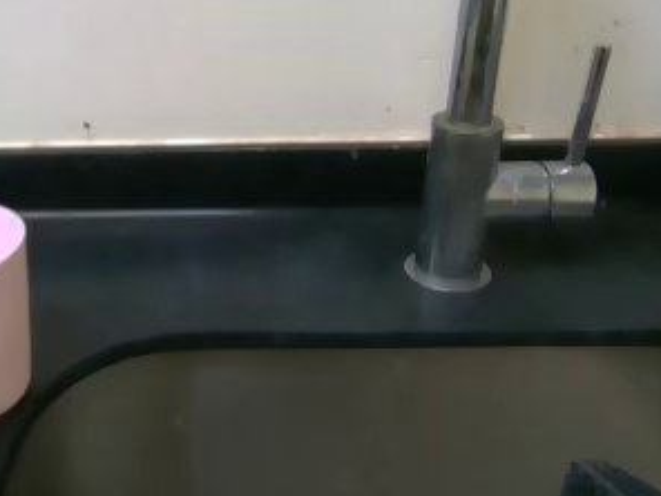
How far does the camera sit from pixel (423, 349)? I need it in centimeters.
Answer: 37.5 cm
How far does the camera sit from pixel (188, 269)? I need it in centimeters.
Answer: 42.0 cm
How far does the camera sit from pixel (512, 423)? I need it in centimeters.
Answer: 38.0 cm
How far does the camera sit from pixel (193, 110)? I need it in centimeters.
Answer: 47.6 cm
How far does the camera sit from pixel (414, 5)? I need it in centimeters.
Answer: 46.3 cm
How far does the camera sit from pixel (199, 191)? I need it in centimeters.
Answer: 47.9 cm
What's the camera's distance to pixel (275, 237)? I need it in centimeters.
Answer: 45.6 cm
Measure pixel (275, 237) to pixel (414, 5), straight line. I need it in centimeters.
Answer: 16.7 cm
